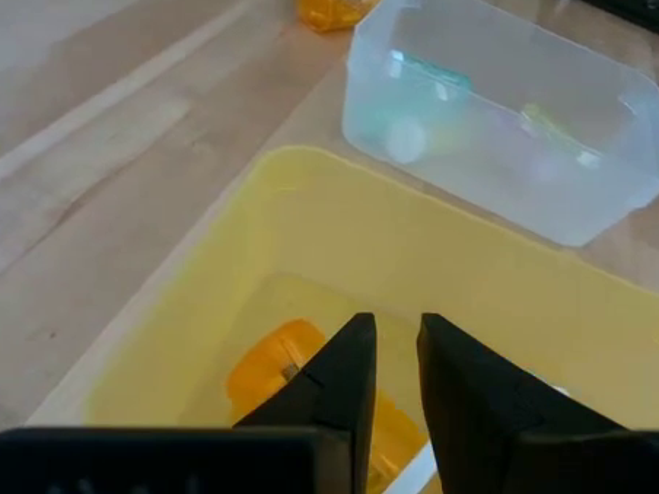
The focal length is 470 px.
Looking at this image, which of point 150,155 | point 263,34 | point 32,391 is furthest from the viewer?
point 263,34

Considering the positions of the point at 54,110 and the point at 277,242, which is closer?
the point at 277,242

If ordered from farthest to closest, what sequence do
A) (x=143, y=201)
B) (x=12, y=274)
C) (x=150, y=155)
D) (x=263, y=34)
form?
(x=263, y=34) → (x=150, y=155) → (x=143, y=201) → (x=12, y=274)

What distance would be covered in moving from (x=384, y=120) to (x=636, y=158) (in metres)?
0.16

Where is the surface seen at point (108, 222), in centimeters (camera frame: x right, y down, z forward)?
(-10.1, -1.1, 22.1)

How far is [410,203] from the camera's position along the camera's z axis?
0.609 feet

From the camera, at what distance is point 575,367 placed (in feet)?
0.69

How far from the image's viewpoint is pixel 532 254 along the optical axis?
18.1 centimetres

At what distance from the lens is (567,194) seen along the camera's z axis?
0.26 meters

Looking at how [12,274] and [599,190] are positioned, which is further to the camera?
[599,190]

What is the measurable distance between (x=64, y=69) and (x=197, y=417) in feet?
0.72

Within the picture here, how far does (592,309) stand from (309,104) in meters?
0.21

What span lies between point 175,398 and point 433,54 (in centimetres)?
29.7

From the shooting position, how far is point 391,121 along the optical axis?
274mm

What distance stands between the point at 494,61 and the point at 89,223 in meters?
0.29

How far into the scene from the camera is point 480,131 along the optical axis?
0.836 feet

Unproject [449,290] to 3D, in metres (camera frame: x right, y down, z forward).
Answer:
(0.054, 0.019, 0.207)

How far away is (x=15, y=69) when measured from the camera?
270 millimetres

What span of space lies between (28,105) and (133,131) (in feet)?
0.18

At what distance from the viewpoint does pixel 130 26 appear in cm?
32.1

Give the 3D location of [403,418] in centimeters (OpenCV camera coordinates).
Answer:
(3.0, 6.9, 18.7)

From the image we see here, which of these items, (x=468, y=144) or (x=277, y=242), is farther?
(x=468, y=144)

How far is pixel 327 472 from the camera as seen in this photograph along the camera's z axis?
0.04 metres
